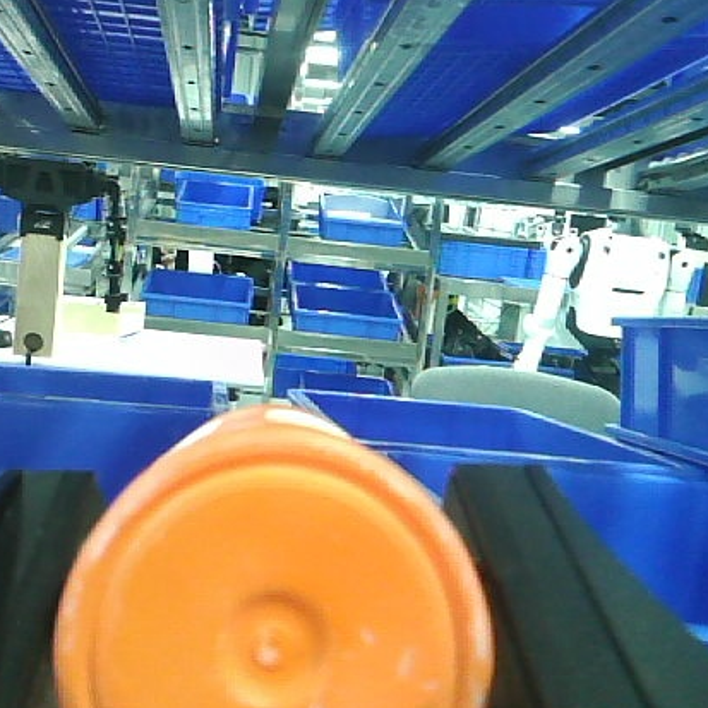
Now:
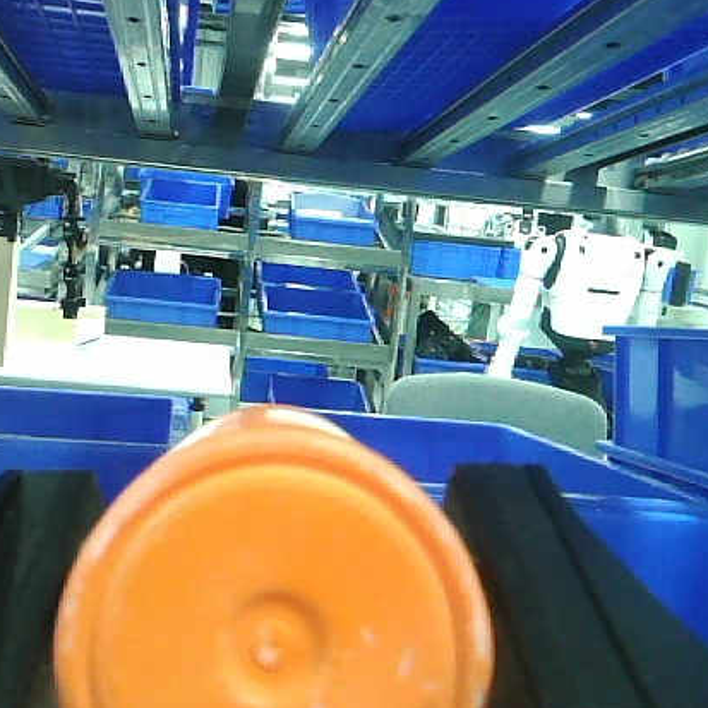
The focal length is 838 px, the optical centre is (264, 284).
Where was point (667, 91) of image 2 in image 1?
[656, 102]
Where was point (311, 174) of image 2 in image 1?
[338, 176]
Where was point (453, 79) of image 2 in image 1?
[466, 92]
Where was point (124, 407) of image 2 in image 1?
[168, 388]
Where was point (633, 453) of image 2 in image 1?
[637, 434]
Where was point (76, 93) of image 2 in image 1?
[128, 104]
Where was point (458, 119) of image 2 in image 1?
[470, 127]
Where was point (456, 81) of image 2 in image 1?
[469, 94]
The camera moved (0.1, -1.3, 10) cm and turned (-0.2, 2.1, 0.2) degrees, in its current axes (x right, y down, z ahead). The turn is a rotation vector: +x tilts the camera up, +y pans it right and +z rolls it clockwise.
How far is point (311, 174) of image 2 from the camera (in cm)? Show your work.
In image 1: (338, 176)
Lens distortion: small
Corrected for the turn = (338, 176) rotated by (0.2, -2.1, -0.2) degrees = (307, 173)
Shift in x = 307 − 311 = -4 px, too small to triangulate
Depth ≈ 100.5 cm
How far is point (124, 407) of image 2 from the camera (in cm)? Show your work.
In image 1: (168, 388)
Lens distortion: small
Corrected for the turn = (168, 388) rotated by (0.2, -2.1, -0.2) degrees = (137, 386)
Shift in y = 386 − 407 = -21 px
Pixels from centre = 386 − 284 = 102 px
Depth = (focal length × move down − pixels from centre × move ahead) ÷ shift = (838 × (-1.3) − 102 × 10) ÷ (-21) = (-1089.4 − 1020) ÷ (-21) = -2109.4 ÷ (-21) = 100.4 cm
